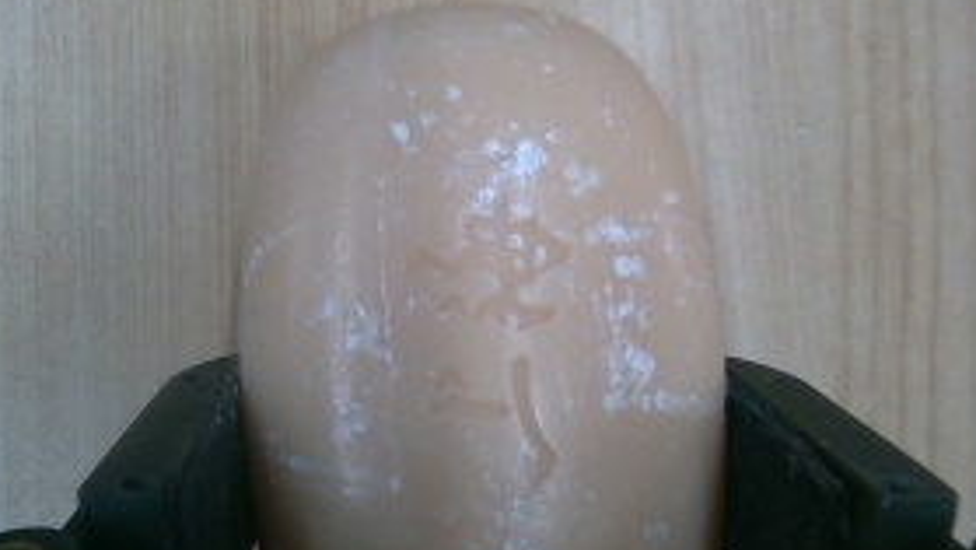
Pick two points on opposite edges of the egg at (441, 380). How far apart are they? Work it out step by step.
Real span ≈ 5.1 cm
Endpoints: (243, 380), (722, 380)
Apparent span = 722 - 243 = 479 px
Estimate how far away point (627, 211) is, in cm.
7.7
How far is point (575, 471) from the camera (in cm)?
7.4
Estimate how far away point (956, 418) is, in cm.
10.7
